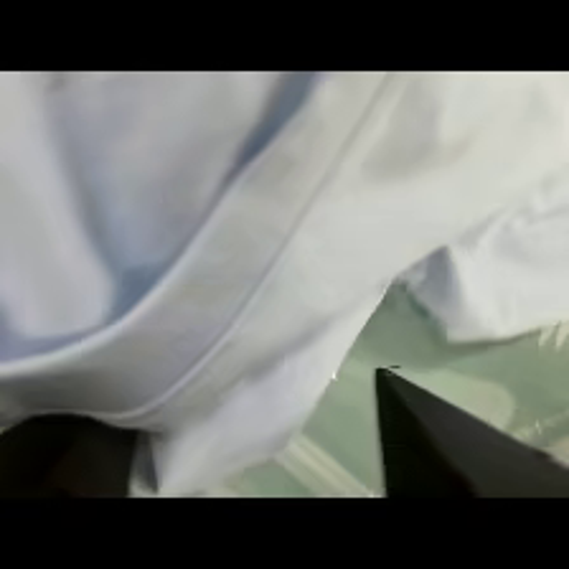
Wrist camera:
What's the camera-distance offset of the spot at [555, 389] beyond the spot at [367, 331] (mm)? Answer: 121
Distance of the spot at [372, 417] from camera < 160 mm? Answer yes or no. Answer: No.
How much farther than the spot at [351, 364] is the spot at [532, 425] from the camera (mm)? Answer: 118
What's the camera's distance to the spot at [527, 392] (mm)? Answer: 340
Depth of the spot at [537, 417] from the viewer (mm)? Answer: 359
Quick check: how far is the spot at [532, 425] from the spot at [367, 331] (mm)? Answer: 178
